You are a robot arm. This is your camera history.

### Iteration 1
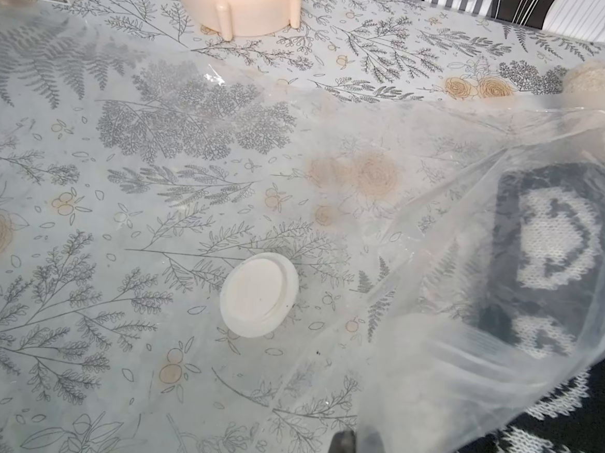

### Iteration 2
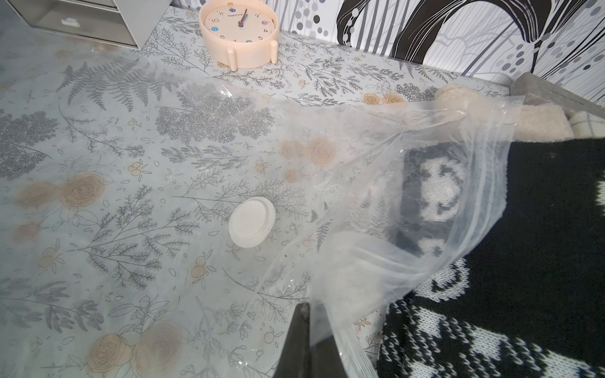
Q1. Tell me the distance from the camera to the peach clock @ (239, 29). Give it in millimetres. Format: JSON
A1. {"answer_mm": 343}

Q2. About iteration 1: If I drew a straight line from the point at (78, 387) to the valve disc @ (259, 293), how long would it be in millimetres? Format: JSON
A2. {"answer_mm": 115}

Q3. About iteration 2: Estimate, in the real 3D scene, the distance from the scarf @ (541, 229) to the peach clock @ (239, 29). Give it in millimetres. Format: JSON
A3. {"answer_mm": 450}

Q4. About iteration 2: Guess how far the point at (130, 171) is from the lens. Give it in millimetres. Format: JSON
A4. {"answer_mm": 253}

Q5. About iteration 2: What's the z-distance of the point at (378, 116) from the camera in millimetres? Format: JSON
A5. {"answer_mm": 348}

